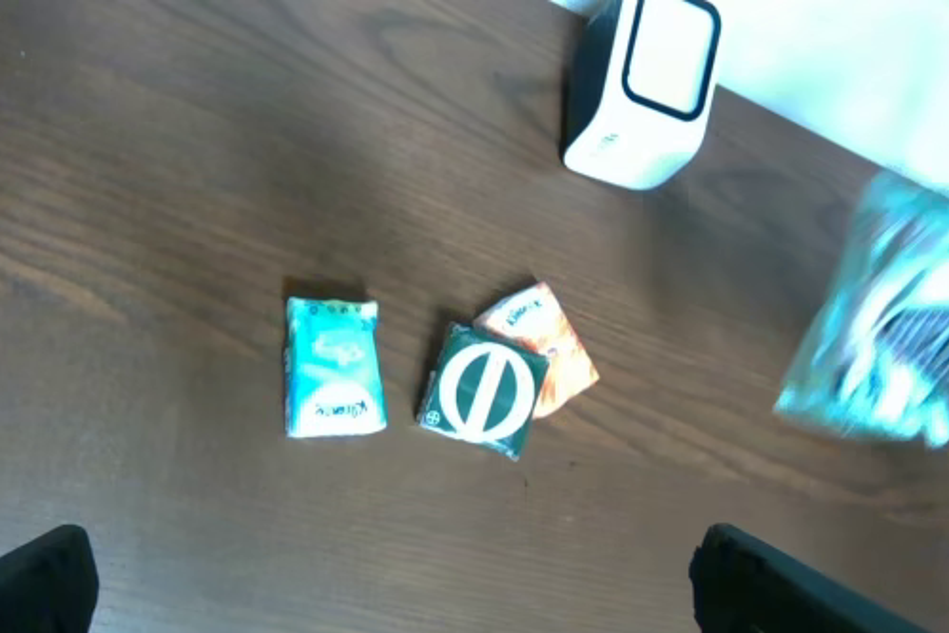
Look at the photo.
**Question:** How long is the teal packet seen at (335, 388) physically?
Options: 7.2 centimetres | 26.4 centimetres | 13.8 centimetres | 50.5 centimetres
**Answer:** 7.2 centimetres

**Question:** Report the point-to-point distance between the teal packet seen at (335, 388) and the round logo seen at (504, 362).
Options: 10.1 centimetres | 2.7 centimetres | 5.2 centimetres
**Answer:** 10.1 centimetres

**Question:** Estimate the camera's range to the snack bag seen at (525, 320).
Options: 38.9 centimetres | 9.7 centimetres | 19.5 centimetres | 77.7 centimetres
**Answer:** 38.9 centimetres

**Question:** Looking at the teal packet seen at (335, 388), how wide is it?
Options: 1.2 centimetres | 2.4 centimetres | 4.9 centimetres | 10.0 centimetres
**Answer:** 4.9 centimetres

